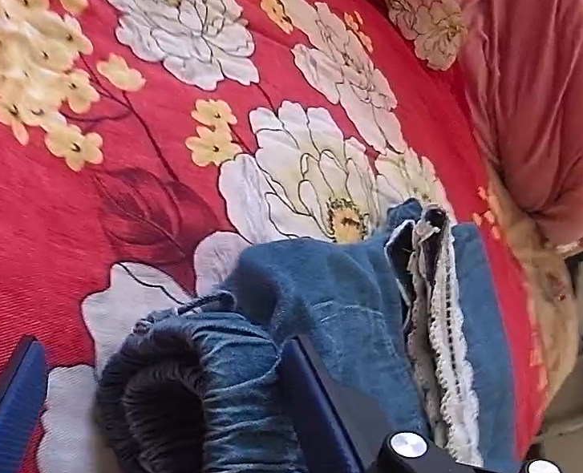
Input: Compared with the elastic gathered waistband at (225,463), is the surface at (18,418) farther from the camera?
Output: no
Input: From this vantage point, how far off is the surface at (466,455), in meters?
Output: ~0.249 m
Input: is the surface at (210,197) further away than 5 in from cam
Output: yes
